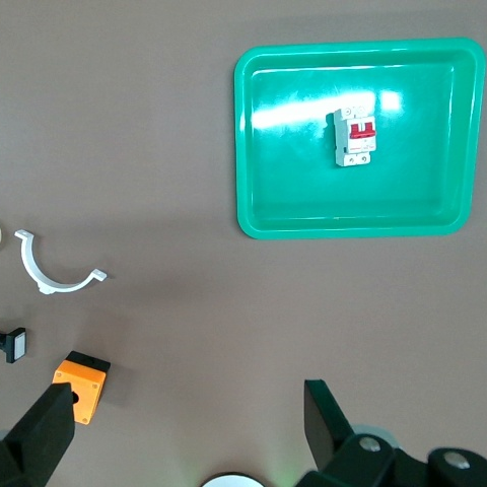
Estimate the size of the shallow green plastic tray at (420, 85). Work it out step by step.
Real size ~ 33.2 cm
Opposite edges: (236, 142), (477, 135)
Apparent size = sqrt((477 - 236)**2 + (142 - 135)**2) = 241 px
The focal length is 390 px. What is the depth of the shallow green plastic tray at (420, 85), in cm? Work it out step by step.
Distance from the camera = focal length * real size / apparent size = 390 * 33.2 / 241 = 53.7 cm
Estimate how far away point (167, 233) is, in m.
0.607
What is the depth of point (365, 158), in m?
0.530
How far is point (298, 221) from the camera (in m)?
0.589
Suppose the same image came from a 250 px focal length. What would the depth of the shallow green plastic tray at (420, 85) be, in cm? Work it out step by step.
Distance from the camera = focal length * real size / apparent size = 250 * 33.2 / 241 = 34.4 cm
